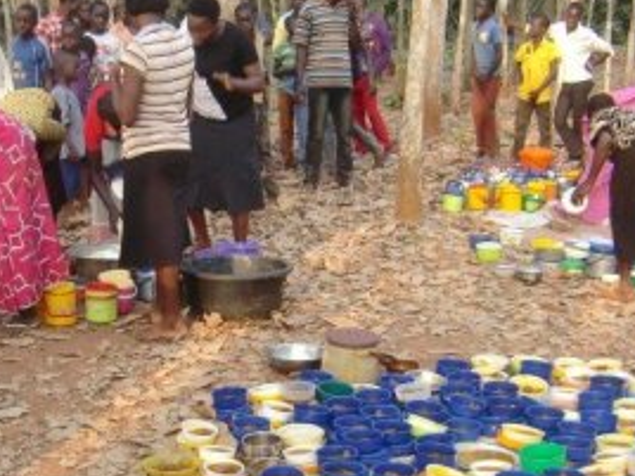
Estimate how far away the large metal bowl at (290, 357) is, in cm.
571.5
